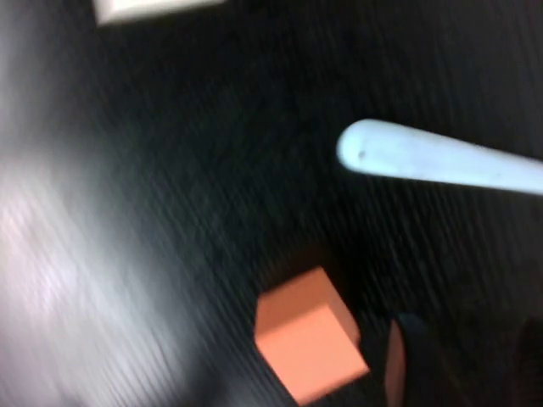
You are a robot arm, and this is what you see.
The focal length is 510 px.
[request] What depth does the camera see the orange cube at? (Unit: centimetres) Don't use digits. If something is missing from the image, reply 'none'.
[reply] Twenty-three centimetres
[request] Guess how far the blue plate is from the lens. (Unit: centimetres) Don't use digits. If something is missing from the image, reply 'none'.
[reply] none
